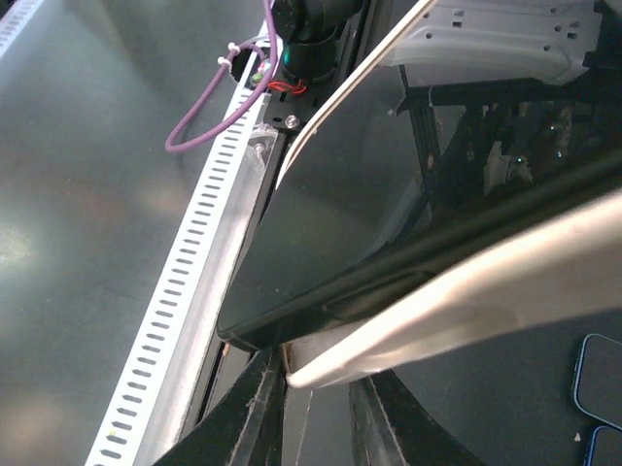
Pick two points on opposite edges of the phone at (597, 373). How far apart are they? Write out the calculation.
Physical span ≈ 7.2 cm
Opposite edges: (597, 334), (597, 418)
Span in pixels = 418 - 334 = 84 px
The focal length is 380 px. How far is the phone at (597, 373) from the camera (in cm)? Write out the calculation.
Distance = focal length × physical span / span in pixels = 380 × 7.2 / 84 = 32.6 cm
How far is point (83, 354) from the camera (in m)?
0.352
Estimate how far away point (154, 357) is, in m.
0.347
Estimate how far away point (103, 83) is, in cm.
49.0
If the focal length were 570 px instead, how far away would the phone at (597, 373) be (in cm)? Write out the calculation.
Distance = focal length × physical span / span in pixels = 570 × 7.2 / 84 = 48.9 cm
